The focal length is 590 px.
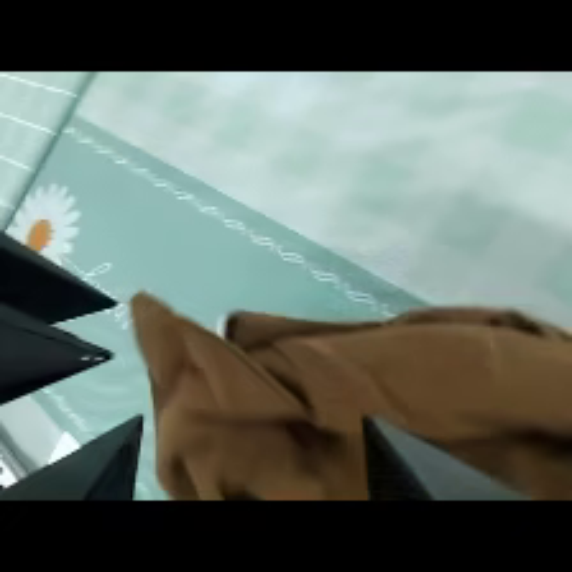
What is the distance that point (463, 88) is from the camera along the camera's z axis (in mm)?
411

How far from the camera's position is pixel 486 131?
15.57 inches

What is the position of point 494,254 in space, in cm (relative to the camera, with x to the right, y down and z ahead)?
(15.7, -4.1, 37.4)

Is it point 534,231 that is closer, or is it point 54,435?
point 534,231

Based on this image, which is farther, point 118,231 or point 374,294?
point 118,231

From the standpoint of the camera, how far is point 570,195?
35.7 cm

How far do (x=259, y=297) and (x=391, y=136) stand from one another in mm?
159

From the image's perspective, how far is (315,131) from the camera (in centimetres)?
48.0

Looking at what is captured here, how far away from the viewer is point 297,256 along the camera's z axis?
0.461 m

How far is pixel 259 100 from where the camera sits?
1.701ft

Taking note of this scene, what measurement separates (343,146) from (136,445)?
34.5 centimetres

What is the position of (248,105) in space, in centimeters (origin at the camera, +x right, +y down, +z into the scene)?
(0.1, -19.0, 52.5)

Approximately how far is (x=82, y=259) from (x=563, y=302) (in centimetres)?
44.9

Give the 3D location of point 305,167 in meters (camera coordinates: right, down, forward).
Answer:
(0.046, -0.123, 0.478)

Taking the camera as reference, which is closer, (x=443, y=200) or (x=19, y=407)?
(x=443, y=200)

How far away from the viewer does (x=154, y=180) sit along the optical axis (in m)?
0.577

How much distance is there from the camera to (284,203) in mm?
481

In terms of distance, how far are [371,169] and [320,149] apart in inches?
2.08

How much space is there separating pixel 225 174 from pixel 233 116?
0.057 metres

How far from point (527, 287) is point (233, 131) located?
0.294 meters

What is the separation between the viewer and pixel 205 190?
0.535 meters
